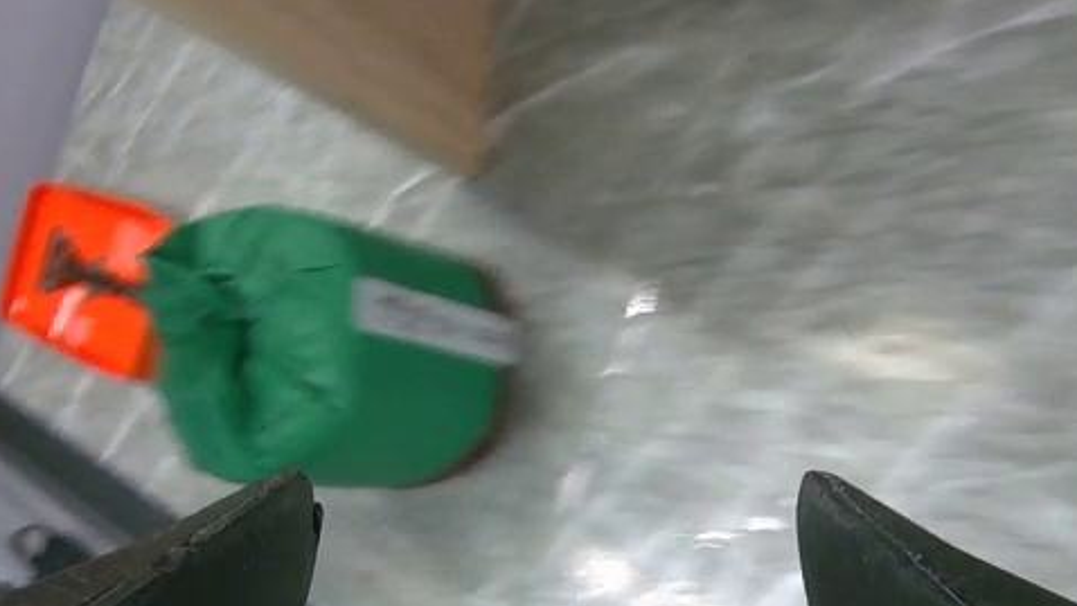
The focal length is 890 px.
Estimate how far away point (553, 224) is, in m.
0.415
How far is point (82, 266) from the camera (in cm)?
58.0
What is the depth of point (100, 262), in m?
0.571
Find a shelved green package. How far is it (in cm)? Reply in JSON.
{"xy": [334, 350], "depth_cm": 31.9}
